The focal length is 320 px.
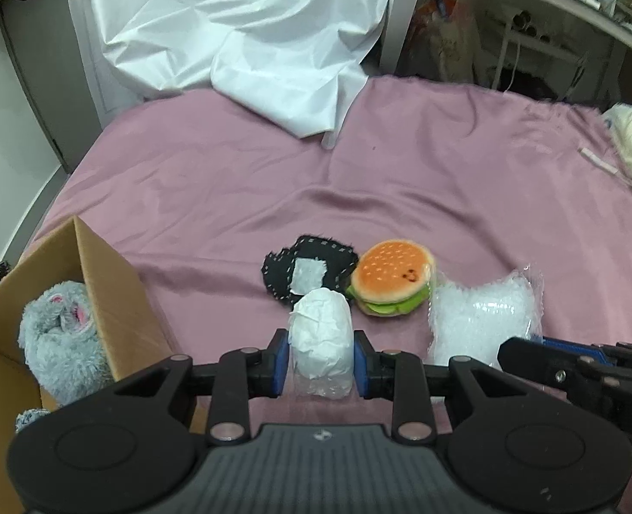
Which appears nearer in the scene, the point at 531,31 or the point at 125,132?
the point at 125,132

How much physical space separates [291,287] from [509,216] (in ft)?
0.663

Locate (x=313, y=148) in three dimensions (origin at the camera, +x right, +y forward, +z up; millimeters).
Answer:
(-3, 327, 115)

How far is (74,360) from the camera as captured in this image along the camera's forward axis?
0.460 ft

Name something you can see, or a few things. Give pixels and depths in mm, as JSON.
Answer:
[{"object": "pink-covered bed", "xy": [454, 180], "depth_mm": 275}, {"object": "cardboard box", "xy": [109, 292], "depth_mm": 148}, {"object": "grey plush animal", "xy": [61, 335], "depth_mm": 151}, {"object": "crumpled white sheet", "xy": [255, 47], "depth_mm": 460}, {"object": "plush hamburger", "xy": [391, 277], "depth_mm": 191}]

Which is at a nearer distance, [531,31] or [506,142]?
[506,142]

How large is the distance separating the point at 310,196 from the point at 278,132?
0.402 feet

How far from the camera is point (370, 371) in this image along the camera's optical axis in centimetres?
10.0

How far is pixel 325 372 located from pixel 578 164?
437 mm

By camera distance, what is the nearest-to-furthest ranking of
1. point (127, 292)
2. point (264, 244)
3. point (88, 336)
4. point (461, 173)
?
point (88, 336) → point (127, 292) → point (264, 244) → point (461, 173)

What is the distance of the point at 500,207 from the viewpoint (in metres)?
0.256

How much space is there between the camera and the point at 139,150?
358 millimetres

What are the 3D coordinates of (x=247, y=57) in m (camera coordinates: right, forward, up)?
(-0.115, 0.449, 0.332)

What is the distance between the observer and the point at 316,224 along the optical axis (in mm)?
261

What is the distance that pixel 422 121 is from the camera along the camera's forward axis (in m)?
0.335

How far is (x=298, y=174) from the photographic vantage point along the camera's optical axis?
30.2cm

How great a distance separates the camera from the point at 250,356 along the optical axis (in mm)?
103

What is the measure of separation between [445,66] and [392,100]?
0.459m
